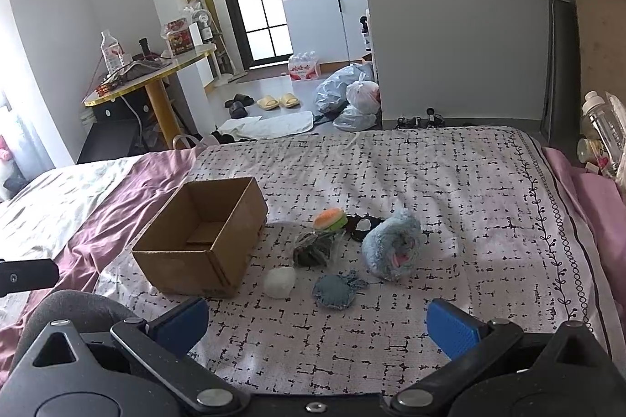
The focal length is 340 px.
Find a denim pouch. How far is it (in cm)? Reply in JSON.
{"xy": [335, 291], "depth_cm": 45.3}
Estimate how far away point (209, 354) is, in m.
0.419
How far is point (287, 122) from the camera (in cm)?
205.3
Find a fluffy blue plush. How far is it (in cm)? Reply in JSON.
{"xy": [391, 248], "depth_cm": 43.5}
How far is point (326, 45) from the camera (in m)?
2.635
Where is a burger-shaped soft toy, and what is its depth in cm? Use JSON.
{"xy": [329, 219], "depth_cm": 54.8}
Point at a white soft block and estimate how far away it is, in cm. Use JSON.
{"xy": [280, 282], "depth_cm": 46.7}
